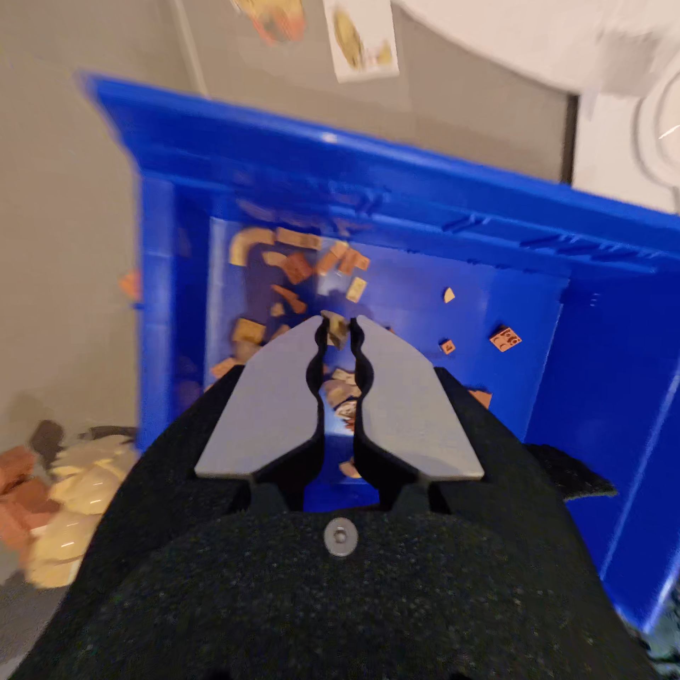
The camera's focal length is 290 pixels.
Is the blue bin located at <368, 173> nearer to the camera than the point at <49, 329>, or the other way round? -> the blue bin located at <368, 173>
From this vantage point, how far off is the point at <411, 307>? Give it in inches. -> about 8.1 inches
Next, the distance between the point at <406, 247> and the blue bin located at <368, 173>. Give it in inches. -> about 3.6 inches
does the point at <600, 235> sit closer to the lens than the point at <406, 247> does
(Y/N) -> Y
